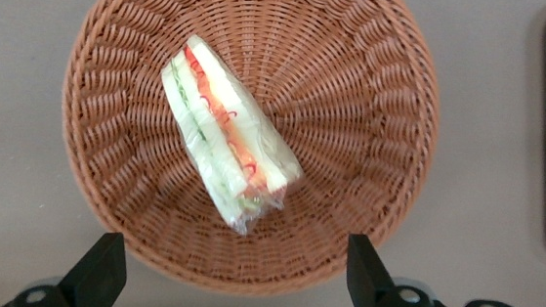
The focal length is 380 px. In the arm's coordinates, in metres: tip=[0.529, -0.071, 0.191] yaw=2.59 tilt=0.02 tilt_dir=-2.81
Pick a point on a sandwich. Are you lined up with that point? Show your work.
Sandwich: at (230, 133)
Where the gripper would land: (245, 189)
Error right in the picture ≈ -0.010 m
Error up in the picture ≈ 0.029 m
Picture right, in the arm's axes = (cos(yaw), sin(yaw)) = (cos(2.59), sin(2.59)) = (-0.852, 0.524)
Picture up, in the arm's axes = (-sin(yaw), cos(yaw)) = (-0.524, -0.852)
Move = error right × picture right + error up × picture up = -0.010 × (-0.852, 0.524) + 0.029 × (-0.524, -0.852) = (-0.007, -0.030) m
Goal = tip + move = (0.529, -0.071) + (-0.007, -0.030) = (0.522, -0.101) m
Distance to move = √((-0.007)² + (-0.030)²) = 0.031 m
Lined up (within 0.02 m)? 0.031 ≥ 0.02, so no
